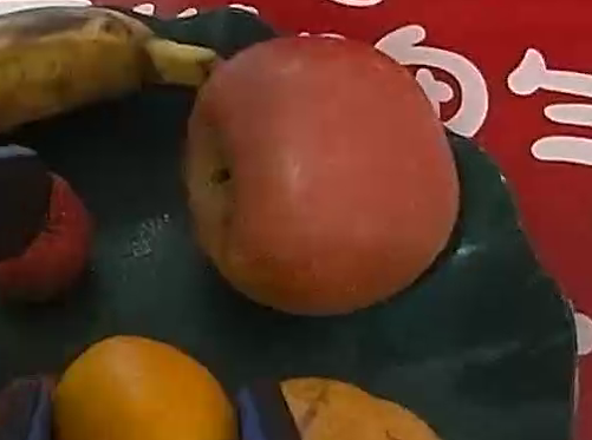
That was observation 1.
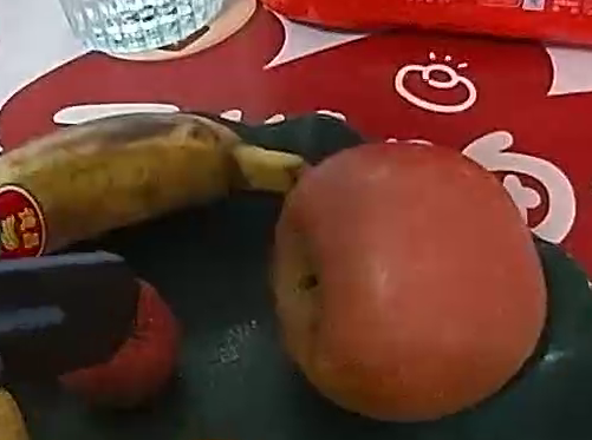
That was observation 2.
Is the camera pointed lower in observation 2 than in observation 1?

no

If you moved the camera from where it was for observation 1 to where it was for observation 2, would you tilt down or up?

up

